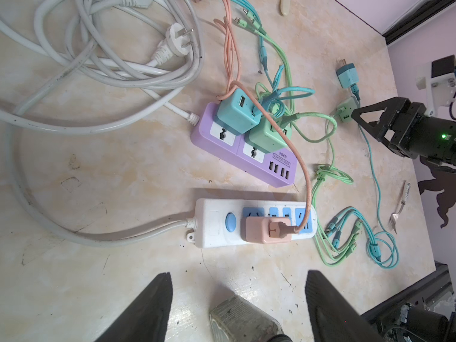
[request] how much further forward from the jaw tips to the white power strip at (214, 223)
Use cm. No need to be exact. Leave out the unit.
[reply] 12
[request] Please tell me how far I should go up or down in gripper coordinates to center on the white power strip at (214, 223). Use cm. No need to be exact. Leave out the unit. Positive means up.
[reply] -6
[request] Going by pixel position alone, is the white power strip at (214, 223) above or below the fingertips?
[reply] Above.
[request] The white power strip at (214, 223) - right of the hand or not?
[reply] No.
